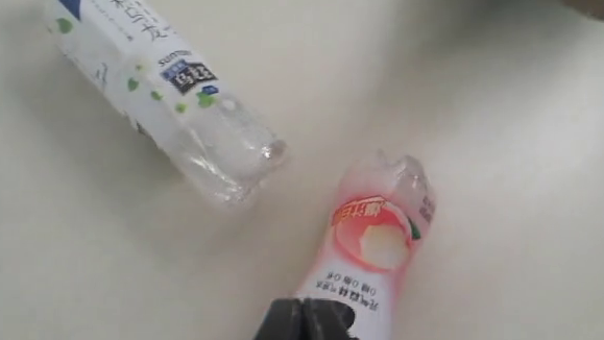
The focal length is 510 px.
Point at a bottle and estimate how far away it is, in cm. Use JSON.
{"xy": [123, 46], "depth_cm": 31.1}
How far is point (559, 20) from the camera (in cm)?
47.1
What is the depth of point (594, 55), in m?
0.466
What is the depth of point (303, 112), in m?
0.391
